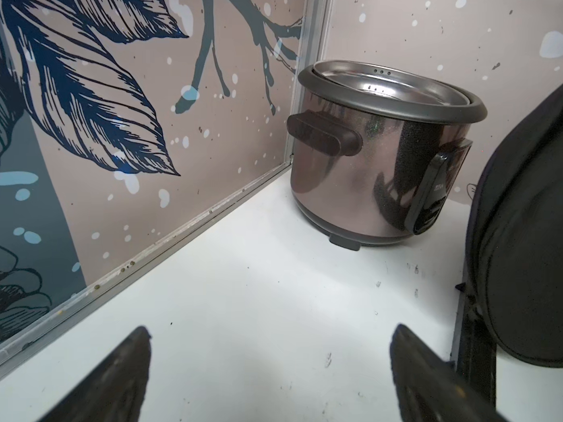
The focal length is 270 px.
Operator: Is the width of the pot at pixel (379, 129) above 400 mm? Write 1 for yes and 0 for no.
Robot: 0
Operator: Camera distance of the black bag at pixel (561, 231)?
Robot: 19.1 cm
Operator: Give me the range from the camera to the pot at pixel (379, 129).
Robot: 25.4 cm
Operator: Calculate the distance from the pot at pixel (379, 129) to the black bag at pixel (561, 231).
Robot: 14.4 cm
